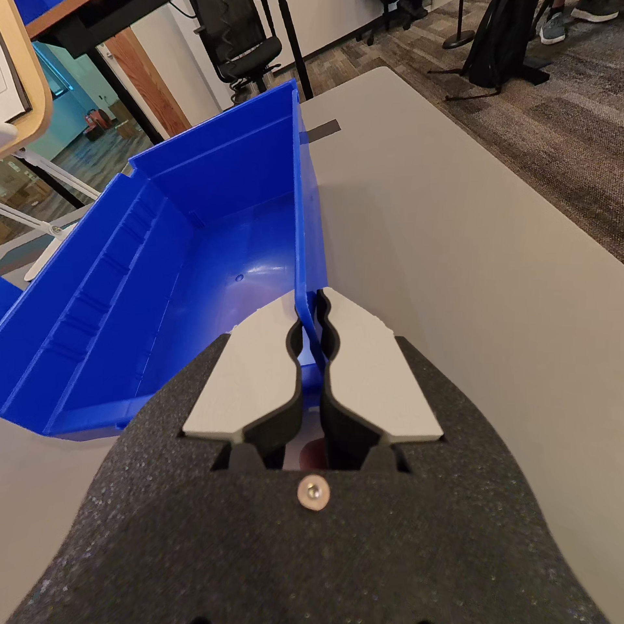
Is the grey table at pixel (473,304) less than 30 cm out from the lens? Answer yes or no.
Yes
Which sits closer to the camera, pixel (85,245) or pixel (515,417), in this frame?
pixel (515,417)
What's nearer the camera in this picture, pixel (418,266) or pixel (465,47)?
pixel (418,266)
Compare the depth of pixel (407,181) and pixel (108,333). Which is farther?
pixel (407,181)
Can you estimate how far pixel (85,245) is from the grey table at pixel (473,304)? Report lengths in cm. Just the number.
31.4
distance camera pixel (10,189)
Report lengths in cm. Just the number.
432.1
